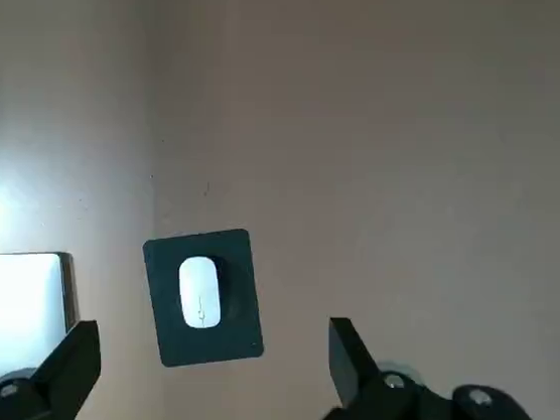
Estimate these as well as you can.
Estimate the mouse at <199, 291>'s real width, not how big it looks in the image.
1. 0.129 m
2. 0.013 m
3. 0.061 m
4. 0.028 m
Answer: 3
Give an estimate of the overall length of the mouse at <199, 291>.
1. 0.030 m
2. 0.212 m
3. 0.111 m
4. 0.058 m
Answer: 3
